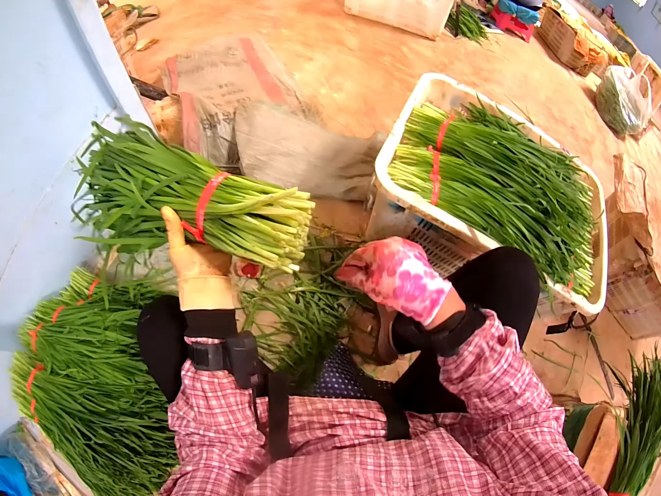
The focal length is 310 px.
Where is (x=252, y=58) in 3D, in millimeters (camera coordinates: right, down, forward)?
(-341, -861, 1161)

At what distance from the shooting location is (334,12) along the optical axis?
56.27 inches

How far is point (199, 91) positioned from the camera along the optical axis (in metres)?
1.065

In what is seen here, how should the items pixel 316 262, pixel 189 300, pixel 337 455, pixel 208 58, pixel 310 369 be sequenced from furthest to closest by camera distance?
pixel 208 58, pixel 316 262, pixel 310 369, pixel 189 300, pixel 337 455

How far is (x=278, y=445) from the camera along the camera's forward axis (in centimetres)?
33.4

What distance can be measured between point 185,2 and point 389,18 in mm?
1398

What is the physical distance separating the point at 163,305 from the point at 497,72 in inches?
77.68

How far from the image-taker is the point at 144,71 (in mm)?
1133

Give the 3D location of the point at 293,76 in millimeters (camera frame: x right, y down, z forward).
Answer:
(-141, -702, 1098)

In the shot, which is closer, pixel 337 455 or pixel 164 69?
pixel 337 455

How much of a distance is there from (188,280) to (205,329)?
0.068 metres

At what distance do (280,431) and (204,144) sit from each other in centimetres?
87.1

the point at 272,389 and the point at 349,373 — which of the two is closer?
the point at 272,389

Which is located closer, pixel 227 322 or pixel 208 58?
pixel 227 322

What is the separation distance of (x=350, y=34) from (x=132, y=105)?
1249 mm

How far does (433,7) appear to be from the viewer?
4.010 feet

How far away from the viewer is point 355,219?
902 millimetres

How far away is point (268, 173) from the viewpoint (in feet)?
2.978

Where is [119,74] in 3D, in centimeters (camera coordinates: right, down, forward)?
(-54.6, -45.2, 55.6)

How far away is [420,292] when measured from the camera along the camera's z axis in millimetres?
311

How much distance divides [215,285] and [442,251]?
50.4cm

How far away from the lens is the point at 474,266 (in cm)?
45.7

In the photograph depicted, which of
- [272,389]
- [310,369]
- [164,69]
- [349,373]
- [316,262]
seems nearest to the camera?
[272,389]
